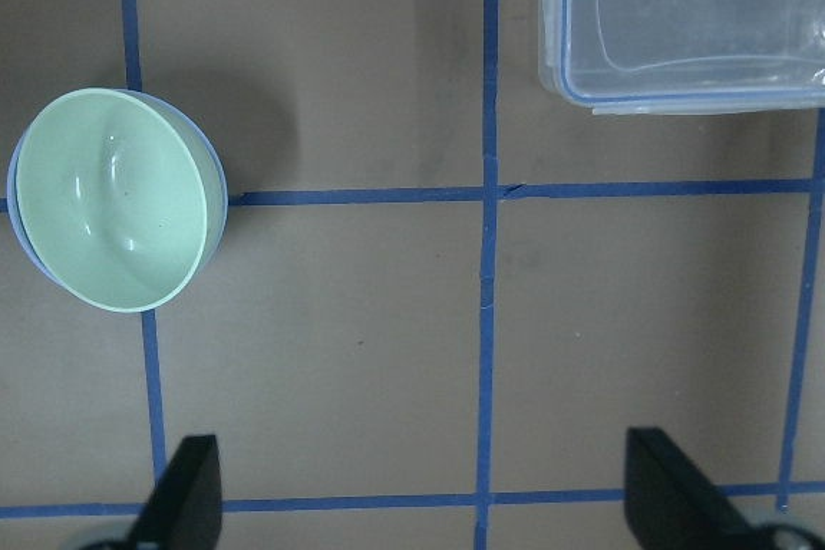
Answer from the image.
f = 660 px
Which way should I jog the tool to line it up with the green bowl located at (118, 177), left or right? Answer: left
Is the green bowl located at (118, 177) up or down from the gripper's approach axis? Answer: up
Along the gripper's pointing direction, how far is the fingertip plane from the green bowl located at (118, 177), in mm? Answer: 302 mm
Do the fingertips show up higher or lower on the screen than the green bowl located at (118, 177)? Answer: lower
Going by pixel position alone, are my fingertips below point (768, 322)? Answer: yes
